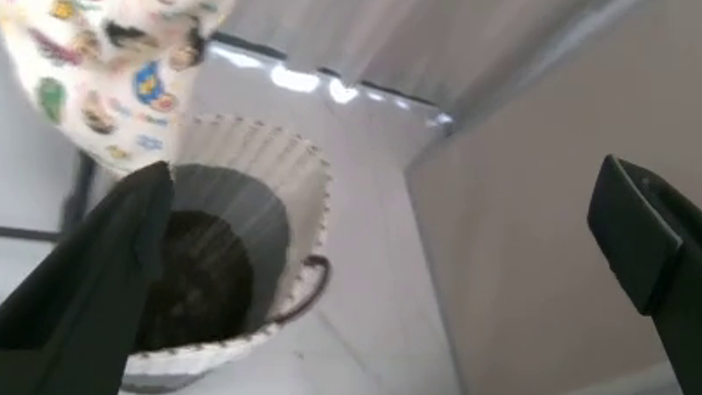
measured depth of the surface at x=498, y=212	4.9 ft
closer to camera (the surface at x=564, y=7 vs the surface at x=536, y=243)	the surface at x=536, y=243
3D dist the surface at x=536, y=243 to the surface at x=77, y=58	3.8 ft
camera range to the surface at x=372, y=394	4.4 ft
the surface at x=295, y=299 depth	2.8 ft
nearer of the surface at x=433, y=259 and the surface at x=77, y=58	the surface at x=77, y=58
